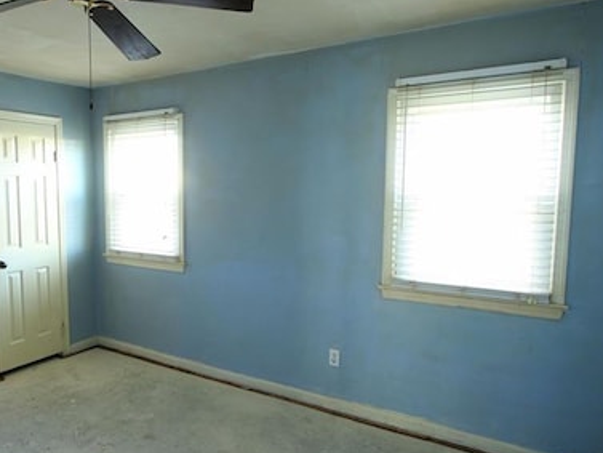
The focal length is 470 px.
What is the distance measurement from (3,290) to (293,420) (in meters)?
2.42

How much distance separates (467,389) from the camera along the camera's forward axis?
2954 millimetres

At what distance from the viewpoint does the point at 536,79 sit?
2.66 meters

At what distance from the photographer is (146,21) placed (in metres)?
2.43

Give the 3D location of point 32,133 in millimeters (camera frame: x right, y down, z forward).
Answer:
(-2206, -765, 3510)

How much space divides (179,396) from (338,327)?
126 cm

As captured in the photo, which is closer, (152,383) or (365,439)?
(365,439)

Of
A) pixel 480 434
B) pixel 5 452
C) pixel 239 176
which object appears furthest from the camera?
pixel 239 176

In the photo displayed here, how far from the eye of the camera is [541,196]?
2.70 meters

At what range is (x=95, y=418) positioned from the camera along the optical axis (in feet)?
9.54

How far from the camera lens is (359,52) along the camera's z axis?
3.04 m

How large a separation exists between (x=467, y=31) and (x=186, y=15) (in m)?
1.56

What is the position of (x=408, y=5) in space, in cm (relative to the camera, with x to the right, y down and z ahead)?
(51, -111, 248)

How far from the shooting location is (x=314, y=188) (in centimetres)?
324

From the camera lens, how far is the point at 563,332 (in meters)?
2.74

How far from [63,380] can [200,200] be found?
179cm

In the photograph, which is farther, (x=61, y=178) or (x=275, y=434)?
(x=61, y=178)

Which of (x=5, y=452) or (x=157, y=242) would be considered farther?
(x=157, y=242)

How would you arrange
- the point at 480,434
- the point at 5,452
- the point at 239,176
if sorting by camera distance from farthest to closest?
the point at 239,176
the point at 480,434
the point at 5,452

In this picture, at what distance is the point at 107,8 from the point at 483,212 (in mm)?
2183

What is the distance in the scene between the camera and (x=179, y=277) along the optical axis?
12.4ft

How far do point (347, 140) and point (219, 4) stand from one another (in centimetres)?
168

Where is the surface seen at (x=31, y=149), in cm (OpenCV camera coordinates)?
(-222, -63, 351)
